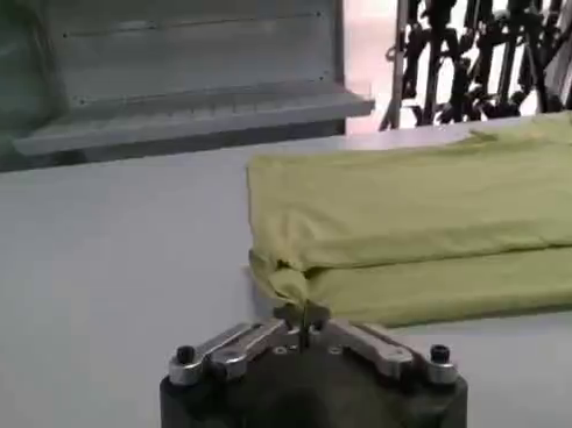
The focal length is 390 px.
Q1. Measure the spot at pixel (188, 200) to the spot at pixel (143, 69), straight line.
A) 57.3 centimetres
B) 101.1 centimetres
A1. B

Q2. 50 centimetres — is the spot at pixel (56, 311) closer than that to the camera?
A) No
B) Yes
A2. B

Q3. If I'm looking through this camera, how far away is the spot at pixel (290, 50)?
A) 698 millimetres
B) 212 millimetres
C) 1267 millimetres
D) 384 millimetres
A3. C

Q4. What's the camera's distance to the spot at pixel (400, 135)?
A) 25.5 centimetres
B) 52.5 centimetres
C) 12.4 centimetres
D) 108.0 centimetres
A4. B

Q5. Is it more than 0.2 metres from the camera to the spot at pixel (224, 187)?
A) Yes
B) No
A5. A

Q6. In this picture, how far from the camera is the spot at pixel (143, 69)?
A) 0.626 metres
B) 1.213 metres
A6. B

